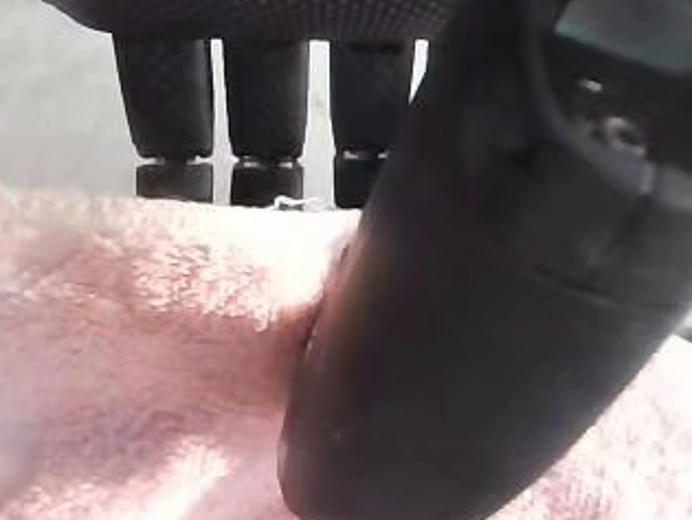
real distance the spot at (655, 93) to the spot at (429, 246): 2 centimetres
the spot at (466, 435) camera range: 6 centimetres
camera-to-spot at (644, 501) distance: 11 centimetres
